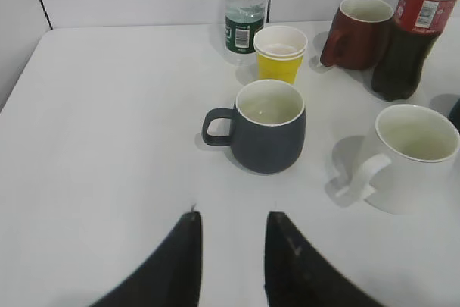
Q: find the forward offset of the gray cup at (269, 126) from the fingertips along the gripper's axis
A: About 26.5 centimetres.
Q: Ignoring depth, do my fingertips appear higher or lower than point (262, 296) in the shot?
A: Higher.
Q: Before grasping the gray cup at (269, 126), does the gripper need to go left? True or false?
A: False.
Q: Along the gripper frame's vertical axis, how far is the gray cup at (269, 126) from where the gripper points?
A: 4.9 centimetres down.
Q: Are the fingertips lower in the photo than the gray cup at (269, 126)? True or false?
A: True.
